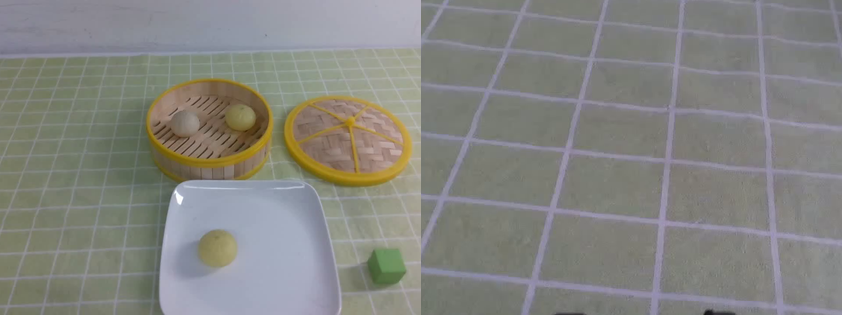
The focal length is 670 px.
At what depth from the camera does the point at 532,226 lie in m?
0.29

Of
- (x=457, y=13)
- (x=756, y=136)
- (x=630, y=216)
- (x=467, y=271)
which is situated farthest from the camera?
(x=457, y=13)

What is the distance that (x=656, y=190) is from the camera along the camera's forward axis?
0.31m

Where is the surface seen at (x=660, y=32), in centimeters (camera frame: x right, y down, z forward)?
(1.8, -7.6, 41.2)

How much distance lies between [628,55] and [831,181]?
139 mm

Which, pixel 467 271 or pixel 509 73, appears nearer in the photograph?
pixel 467 271

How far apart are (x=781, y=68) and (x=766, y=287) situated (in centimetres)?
16.0

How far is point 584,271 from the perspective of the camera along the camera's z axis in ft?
0.89

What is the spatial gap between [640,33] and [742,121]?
9.7 cm

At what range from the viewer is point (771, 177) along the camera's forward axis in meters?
0.32

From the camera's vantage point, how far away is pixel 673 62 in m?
0.39

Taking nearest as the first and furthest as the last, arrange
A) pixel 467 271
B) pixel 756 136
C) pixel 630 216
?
pixel 467 271, pixel 630 216, pixel 756 136

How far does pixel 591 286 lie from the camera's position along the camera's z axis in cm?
26.5

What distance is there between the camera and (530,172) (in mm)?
312

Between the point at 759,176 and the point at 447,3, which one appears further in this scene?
the point at 447,3

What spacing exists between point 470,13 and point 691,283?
23.7 centimetres

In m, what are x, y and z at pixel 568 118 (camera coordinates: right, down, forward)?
(-0.032, -0.020, 0.344)

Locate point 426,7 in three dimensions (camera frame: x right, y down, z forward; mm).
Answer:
(-126, -93, 418)

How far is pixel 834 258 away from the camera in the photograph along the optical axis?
284mm

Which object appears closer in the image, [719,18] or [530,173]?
[530,173]

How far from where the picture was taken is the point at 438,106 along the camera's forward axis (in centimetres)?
34.5

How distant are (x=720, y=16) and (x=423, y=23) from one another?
0.18 metres

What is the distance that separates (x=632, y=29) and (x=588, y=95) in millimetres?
72
